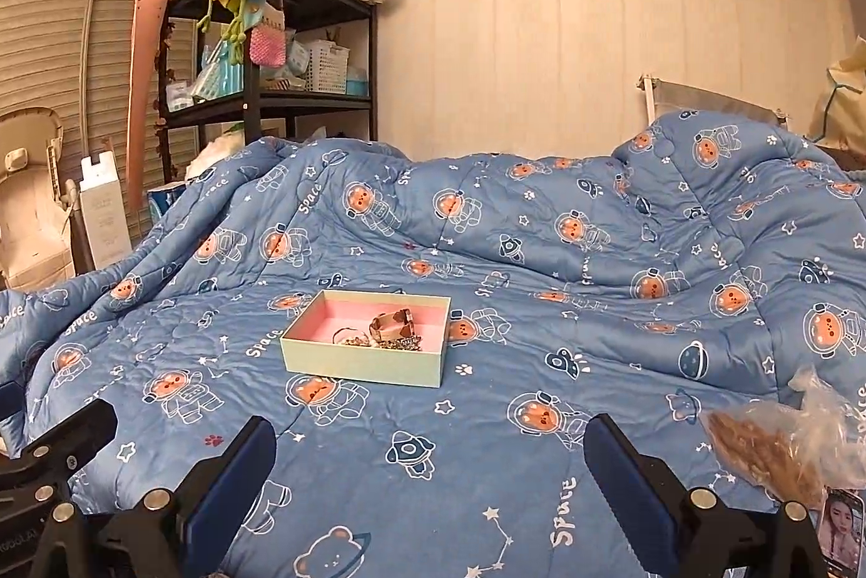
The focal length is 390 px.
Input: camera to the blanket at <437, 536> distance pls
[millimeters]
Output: 264 millimeters
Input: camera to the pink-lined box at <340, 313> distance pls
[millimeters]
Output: 594 millimeters
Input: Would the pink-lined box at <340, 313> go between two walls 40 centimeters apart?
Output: Yes
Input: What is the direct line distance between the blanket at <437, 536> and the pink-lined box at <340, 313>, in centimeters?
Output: 39.8 centimeters
